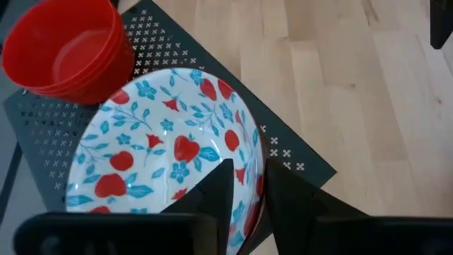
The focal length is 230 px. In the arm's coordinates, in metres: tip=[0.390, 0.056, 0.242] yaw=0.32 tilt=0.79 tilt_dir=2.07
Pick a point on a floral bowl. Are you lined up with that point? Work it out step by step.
Floral bowl: at (148, 114)
Spot straight below the gripper: (267, 212)
Error right in the picture ≈ -0.066 m
Error up in the picture ≈ 0.045 m
Picture right, in the arm's axes = (cos(yaw), sin(yaw)) = (cos(0.32), sin(0.32)) = (0.949, 0.315)
Picture up, in the arm's axes = (-sin(yaw), cos(yaw)) = (-0.315, 0.949)
Move = error right × picture right + error up × picture up = -0.066 × (0.949, 0.315) + 0.045 × (-0.315, 0.949) = (-0.077, 0.022) m
New position = tip + move = (0.390, 0.056) + (-0.077, 0.022) = (0.313, 0.078) m
Length of the move = √((-0.077)² + 0.022²) = 0.080 m
Lined up (within 0.02 m)? 0.080 ≥ 0.02, so no
